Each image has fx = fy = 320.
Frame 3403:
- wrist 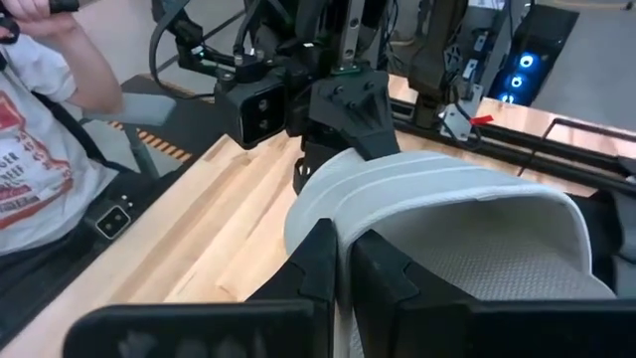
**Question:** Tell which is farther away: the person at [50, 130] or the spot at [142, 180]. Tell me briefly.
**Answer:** The spot at [142, 180], by depth.

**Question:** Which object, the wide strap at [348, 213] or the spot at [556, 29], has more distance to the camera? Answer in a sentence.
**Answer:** The spot at [556, 29] is more distant.

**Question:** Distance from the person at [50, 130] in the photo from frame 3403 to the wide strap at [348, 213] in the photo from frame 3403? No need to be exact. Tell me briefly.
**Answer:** Approximately 87 centimeters.

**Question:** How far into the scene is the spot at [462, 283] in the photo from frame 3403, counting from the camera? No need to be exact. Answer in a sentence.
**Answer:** Its depth is about 14 centimeters.

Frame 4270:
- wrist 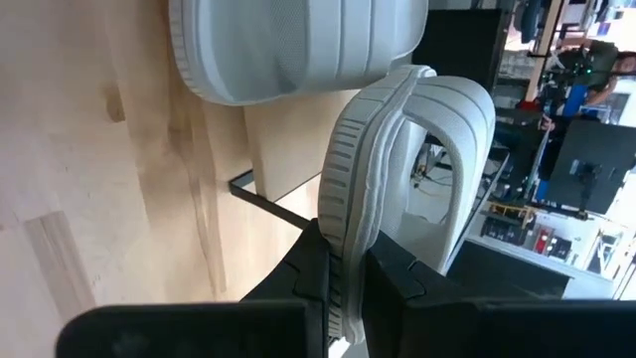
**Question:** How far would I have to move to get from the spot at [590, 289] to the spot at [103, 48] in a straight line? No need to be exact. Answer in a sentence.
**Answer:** I get 573 centimeters.

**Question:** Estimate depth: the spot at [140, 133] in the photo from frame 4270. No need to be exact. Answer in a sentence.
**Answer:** It's roughly 21 centimeters from the lens.

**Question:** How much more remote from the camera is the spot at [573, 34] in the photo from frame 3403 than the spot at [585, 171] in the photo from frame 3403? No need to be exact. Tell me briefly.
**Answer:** 205 centimeters.

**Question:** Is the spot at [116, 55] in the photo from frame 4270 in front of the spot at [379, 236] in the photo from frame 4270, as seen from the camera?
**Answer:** Nope

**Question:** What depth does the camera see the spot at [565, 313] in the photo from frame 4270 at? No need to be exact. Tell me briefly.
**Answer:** 3 centimeters.

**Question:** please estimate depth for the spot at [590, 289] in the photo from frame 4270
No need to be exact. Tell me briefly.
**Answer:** Close to 422 centimeters.

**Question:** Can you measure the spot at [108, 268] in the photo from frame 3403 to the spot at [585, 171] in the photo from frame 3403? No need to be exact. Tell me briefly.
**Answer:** 79 centimeters or so.

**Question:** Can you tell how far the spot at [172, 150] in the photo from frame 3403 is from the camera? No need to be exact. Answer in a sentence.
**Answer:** The spot at [172, 150] in the photo from frame 3403 sits about 178 centimeters away.

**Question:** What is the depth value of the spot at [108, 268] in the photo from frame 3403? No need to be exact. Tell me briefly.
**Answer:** Estimated at 48 centimeters.

